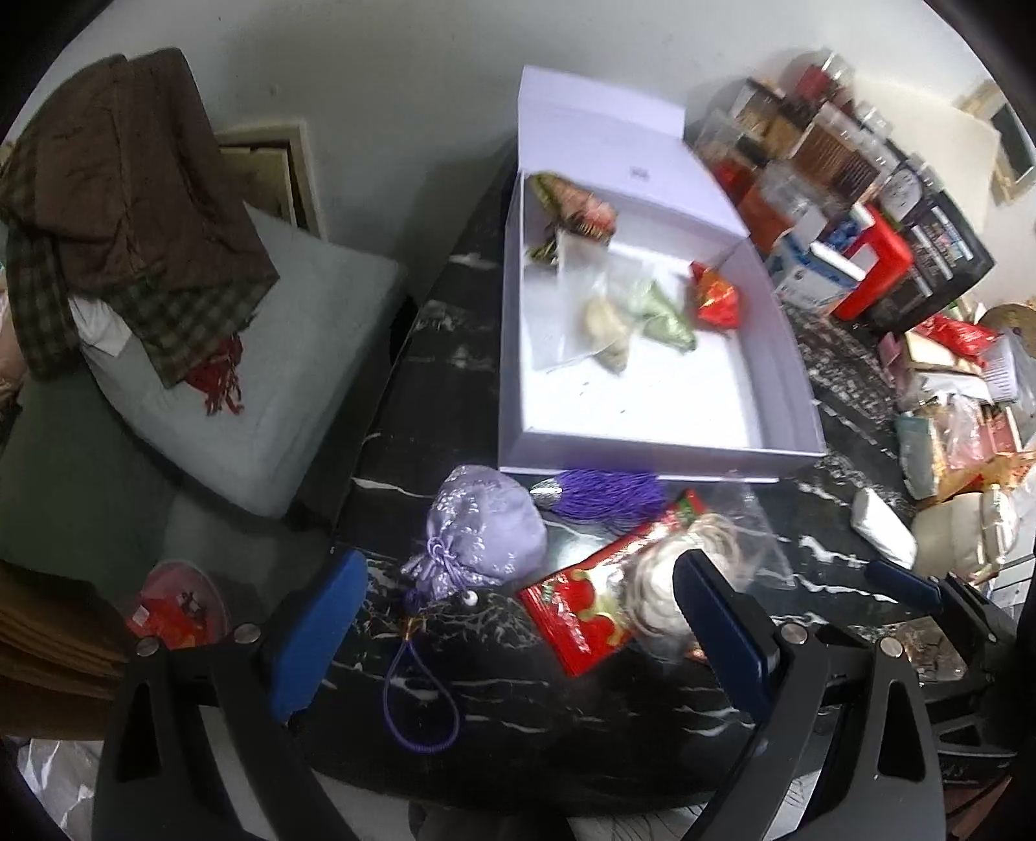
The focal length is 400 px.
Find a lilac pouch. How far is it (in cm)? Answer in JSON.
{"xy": [487, 532], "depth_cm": 18.2}
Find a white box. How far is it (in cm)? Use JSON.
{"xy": [724, 407], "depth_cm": 28.1}
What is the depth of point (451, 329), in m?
0.263
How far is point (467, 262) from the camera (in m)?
0.289
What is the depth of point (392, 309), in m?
0.634
